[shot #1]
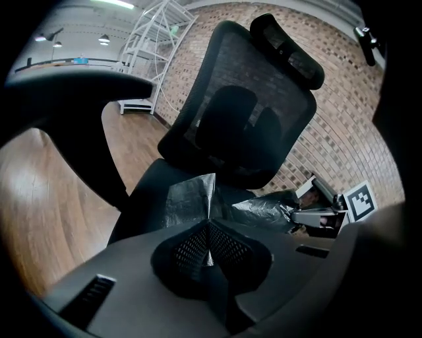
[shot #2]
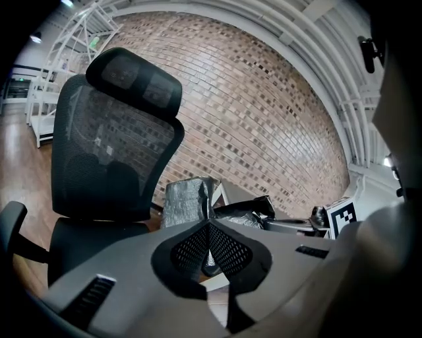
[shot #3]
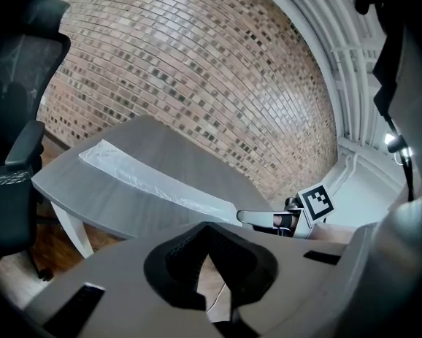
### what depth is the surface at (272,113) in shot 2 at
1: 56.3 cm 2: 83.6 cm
2

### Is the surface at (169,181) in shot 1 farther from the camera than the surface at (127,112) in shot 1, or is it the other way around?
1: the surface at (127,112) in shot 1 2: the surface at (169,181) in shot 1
1

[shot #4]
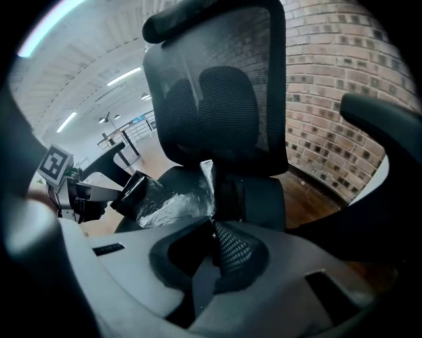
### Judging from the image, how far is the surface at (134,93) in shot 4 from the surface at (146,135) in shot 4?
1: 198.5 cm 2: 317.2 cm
1

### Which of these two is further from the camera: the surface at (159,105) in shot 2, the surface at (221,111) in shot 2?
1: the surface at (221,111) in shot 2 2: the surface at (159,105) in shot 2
1

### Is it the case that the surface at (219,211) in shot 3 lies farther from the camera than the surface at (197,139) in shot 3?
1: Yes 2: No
2

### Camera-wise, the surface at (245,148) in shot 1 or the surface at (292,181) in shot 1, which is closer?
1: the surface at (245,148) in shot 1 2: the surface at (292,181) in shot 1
1

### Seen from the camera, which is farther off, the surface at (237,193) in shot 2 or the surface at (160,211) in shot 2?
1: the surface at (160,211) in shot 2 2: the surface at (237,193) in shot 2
1

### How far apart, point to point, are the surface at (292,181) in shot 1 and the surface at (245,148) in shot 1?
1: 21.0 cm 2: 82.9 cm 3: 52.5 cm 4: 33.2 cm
2

